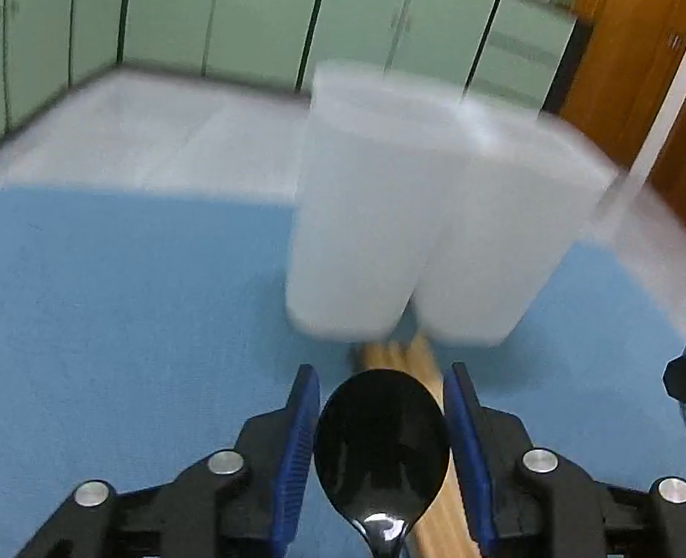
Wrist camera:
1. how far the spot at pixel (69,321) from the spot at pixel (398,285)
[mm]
175 millimetres
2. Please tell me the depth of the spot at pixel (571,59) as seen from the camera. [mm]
1659 millimetres
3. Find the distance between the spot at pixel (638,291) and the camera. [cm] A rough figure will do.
37 centimetres
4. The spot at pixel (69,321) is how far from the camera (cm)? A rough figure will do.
21 centimetres
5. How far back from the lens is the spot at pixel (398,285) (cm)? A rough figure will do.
22 centimetres
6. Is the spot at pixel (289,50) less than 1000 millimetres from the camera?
no
